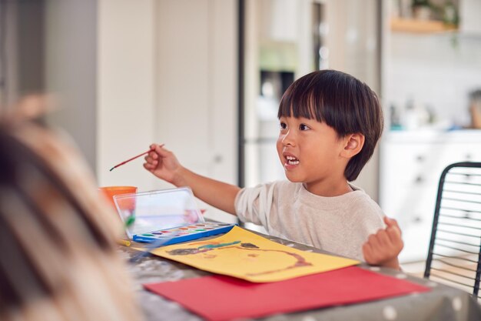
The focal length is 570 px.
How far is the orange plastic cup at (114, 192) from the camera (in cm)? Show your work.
Edges: (99, 188), (137, 188)
Physical size ~ 8.0 cm
Size in the image = 137 - 99 = 38 px
Distance from the camera = focal length * physical size / size in the image = 570 * 8.0 / 38 = 120.0 cm
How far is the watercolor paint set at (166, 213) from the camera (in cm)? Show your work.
Edges: (128, 238), (232, 224)
Physical size ~ 21.4 cm
Size in the image = sqrt((232 - 128)**2 + (238 - 224)**2) = 105 px
Distance from the camera = focal length * physical size / size in the image = 570 * 21.4 / 105 = 116.2 cm
